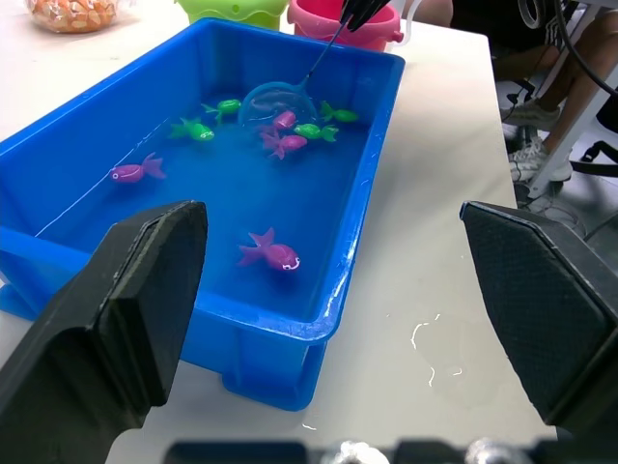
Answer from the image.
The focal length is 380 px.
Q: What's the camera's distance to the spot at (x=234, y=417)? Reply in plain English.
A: The distance between the lens and the spot at (x=234, y=417) is 19.1 centimeters.
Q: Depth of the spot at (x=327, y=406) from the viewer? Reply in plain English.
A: The spot at (x=327, y=406) is at a depth of 20.0 centimeters.
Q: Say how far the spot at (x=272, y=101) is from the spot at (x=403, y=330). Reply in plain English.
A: The straight-line distance between the spot at (x=272, y=101) and the spot at (x=403, y=330) is 24.0 centimeters.
